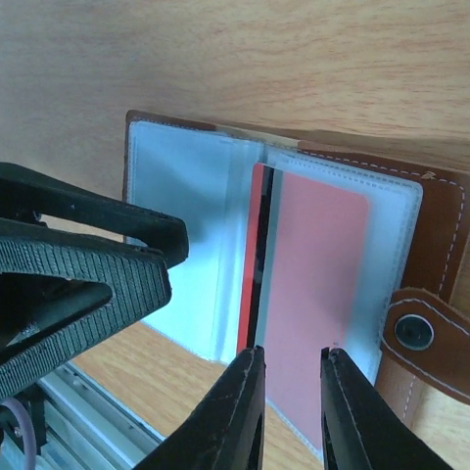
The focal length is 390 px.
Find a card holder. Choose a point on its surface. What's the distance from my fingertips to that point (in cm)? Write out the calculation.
Where the fingertips would meet: at (292, 368), depth: about 9.5 cm
Card holder: at (398, 217), depth: about 10.6 cm
Ahead = object depth - fingertip depth = 10.6 - 9.5 = 1.1 cm
Right of the fingertips: about 2.9 cm
Down from the fingertips: about -3.8 cm
Distance = sqrt(ahead^2 + right^2 + down^2) = sqrt(1.1^2 + 2.9^2 + (-3.8)^2) = 4.9 cm
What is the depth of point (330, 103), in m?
0.125
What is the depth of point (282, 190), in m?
0.128
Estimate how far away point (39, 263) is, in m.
0.096
